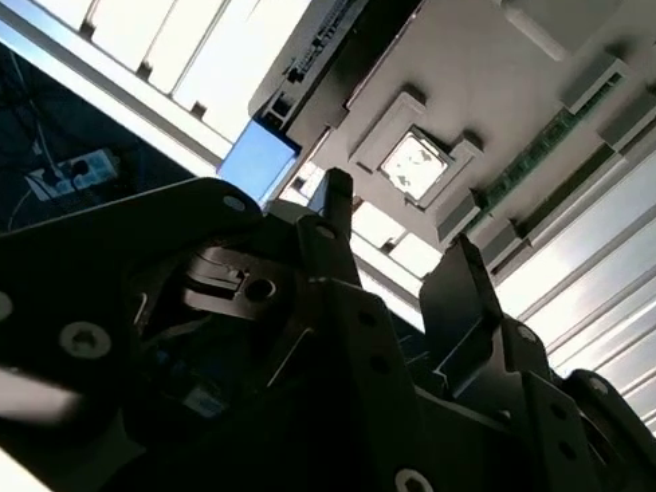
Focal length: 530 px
What distance separates point <226, 215> from the camera?
about 0.107 m
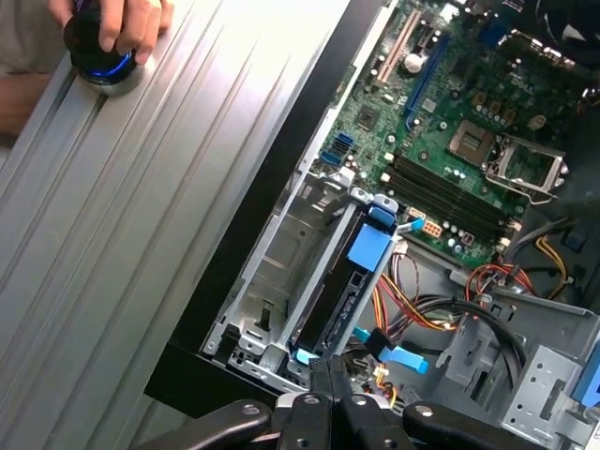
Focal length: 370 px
What distance separates point <448, 132> from the camera?
about 0.392 m
